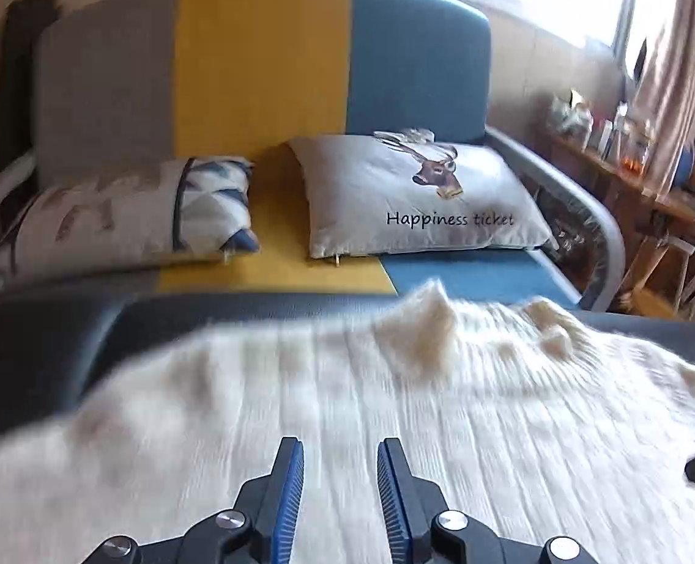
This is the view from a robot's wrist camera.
Prompt: Give me the range from the camera to the spot at pixel (59, 126). [millimeters]
Response: 639 millimetres

Prompt: the camera and the spot at pixel (553, 527) less than 64 millimetres apart? True or false?
Response: false

Prompt: Tell me which of the spot at pixel (508, 189) and the spot at pixel (249, 282) is more distant from the lens.
Response: the spot at pixel (508, 189)

Prompt: Camera distance of the spot at pixel (148, 188)? [millimeters]
Response: 570 millimetres

Prompt: What distance separates the spot at pixel (563, 277) from the camera? [millimeters]
Response: 727 millimetres

Prompt: what is distance between the spot at pixel (249, 282) and the spot at pixel (553, 527)
[millimeters]
Response: 521 millimetres

Prompt: How far is the spot at pixel (508, 189) located from the spot at pixel (540, 142)? [millimeters]
Response: 688 millimetres

